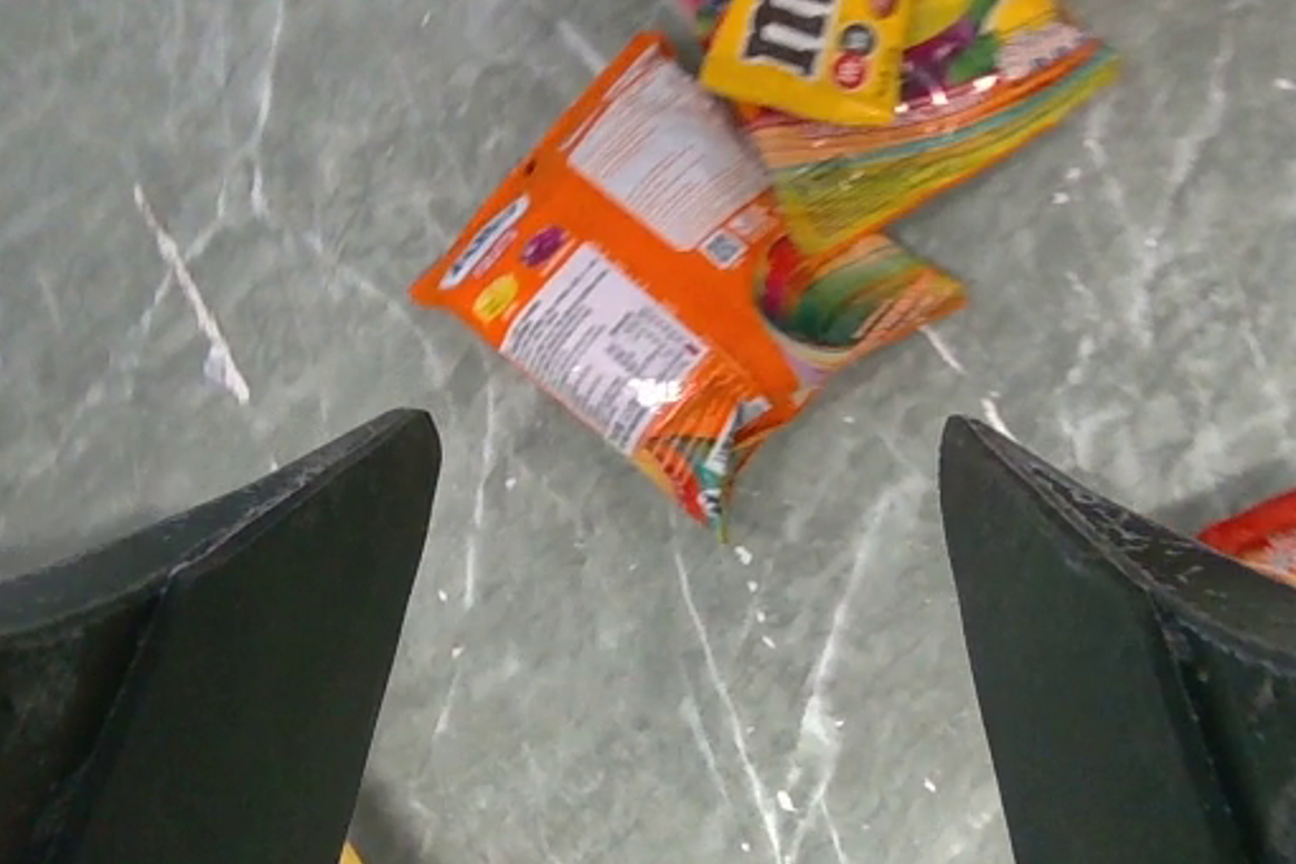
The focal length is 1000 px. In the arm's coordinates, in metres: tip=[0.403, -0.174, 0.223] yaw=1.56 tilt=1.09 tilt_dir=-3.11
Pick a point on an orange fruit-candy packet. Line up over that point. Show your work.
Orange fruit-candy packet: at (634, 270)
Where the gripper would land: (786, 499)
Offset right in the image ~ -0.049 m
Offset up in the image ~ 0.073 m
Image right, in the arm's axes = (cos(yaw), sin(yaw)) = (cos(1.56), sin(1.56)) = (0.011, 1.000)
Image up, in the arm's axes = (-sin(yaw), cos(yaw)) = (-1.000, 0.011)
Move = offset right * image right + offset up * image up = -0.049 * (0.011, 1.000) + 0.073 * (-1.000, 0.011) = (-0.074, -0.048) m
Goal = tip + move = (0.403, -0.174) + (-0.074, -0.048) = (0.329, -0.222) m
Distance to move = sqrt((-0.074)**2 + (-0.048)**2) = 0.088 m
Already lined up (within 0.02 m)? 0.088 >= 0.02, so no
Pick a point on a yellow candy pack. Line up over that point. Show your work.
Yellow candy pack: at (809, 41)
Where the gripper would land: (786, 499)
Offset right in the image ~ 0.010 m
Offset up in the image ~ 0.147 m
Image right, in the arm's axes = (cos(yaw), sin(yaw)) = (cos(1.56), sin(1.56)) = (0.011, 1.000)
Image up, in the arm's axes = (-sin(yaw), cos(yaw)) = (-1.000, 0.011)
Move = offset right * image right + offset up * image up = 0.010 * (0.011, 1.000) + 0.147 * (-1.000, 0.011) = (-0.147, 0.012) m
Goal = tip + move = (0.403, -0.174) + (-0.147, 0.012) = (0.256, -0.162) m
Distance to move = sqrt((-0.147)**2 + 0.012**2) = 0.147 m
Already lined up (within 0.02 m)? 0.147 >= 0.02, so no
